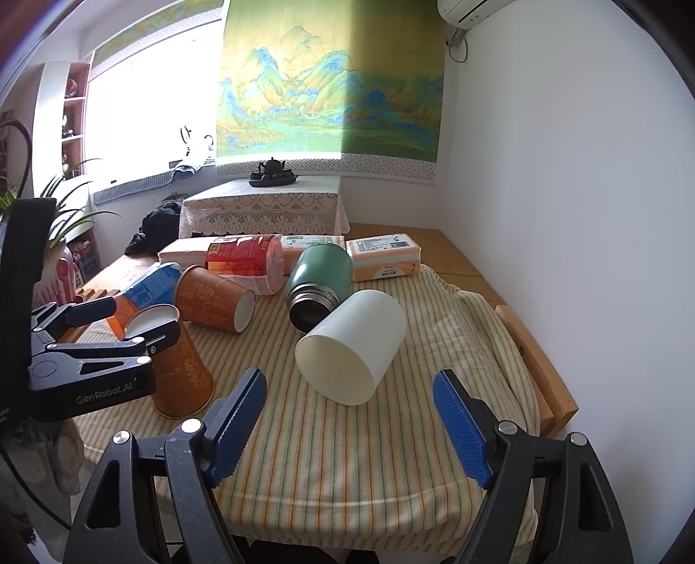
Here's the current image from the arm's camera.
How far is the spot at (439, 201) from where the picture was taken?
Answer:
168.3 cm
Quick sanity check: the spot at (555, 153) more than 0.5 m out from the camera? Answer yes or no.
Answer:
yes
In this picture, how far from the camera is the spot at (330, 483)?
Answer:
16.6 cm
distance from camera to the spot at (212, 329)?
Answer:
30.6 cm
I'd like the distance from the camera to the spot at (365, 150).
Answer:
150.6 cm
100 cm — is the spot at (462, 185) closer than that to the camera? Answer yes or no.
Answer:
no
